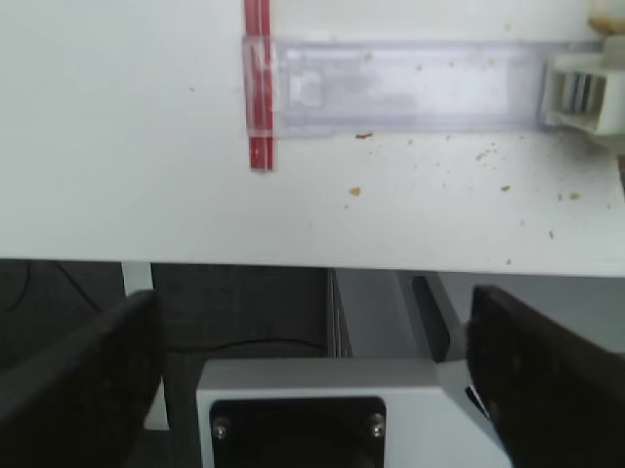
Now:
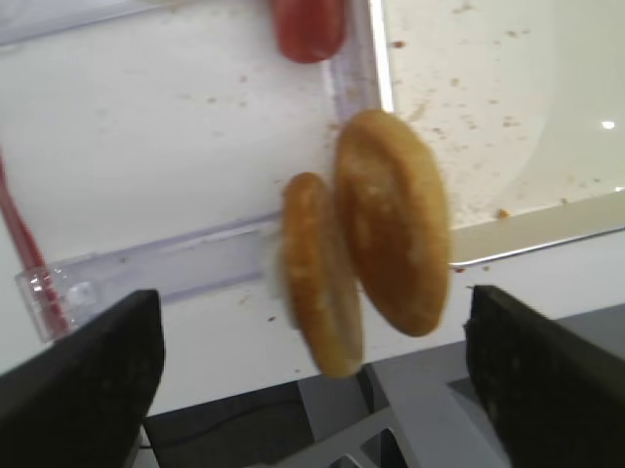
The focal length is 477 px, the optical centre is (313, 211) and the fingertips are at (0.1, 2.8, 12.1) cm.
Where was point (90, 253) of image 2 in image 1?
[328, 35]
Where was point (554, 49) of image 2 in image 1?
out of view
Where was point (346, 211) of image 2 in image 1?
out of view
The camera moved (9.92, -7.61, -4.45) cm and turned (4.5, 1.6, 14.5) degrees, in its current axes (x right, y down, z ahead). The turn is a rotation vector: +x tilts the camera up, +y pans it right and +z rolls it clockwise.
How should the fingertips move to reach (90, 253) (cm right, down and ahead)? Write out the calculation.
Match in image 1: (328, 35)
Lens distortion: small
With the camera's turn undone = (328, 35) rotated by (-4.5, -1.6, -14.5) degrees = (276, 79)
Disparity in x = 276 - 90 = 186 px
Pixels from centre = 276 - 313 = -37 px
Depth = (focal length * move right - pixels from centre * move ahead) / disparity = (477 * 9.92 - (-37) * (-4.45)) / 186 = (4731.84 - 164.65) / 186 = 4567.19 / 186 = 24.6 cm
Right of the camera ≈ -11.3 cm
Down from the camera ≈ 2.2 cm
Offset = (right, down, depth) - fingertips = (-11.3, 2.2, 24.6) - (0.1, 2.8, 12.1) = (-11.4, -0.6, 12.5) cm
If I closed now, would that point be between the fingertips? no
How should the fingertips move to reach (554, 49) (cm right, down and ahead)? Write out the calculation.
Match in image 1: out of view, so can't triangulate
Depth by eye ≈ 22.9 cm
Right of the camera ≈ 11.4 cm
Down from the camera ≈ -7.7 cm
Offset = (right, down, depth) - fingertips = (11.4, -7.7, 22.9) - (0.1, 2.8, 12.1) = (11.3, -10.5, 10.8) cm
If I closed now, would that point be between the fingertips? no
